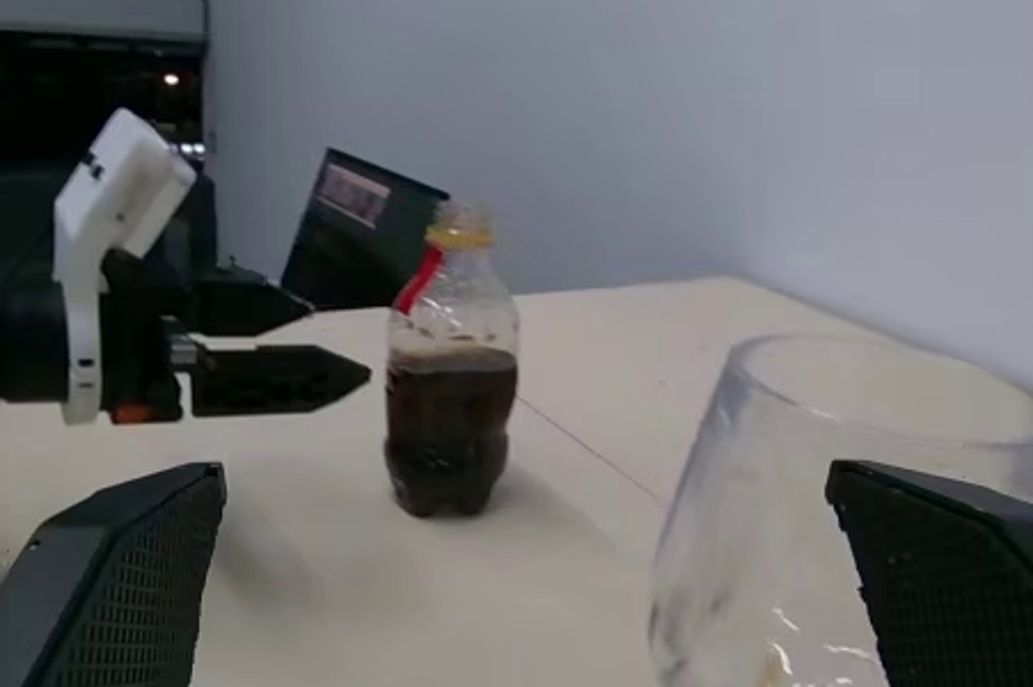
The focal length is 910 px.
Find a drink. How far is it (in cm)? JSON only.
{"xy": [452, 399], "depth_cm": 41.4}
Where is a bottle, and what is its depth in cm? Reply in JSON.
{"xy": [452, 324], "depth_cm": 41.0}
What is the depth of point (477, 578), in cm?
40.6
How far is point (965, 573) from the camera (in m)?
0.078
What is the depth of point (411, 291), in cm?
41.5
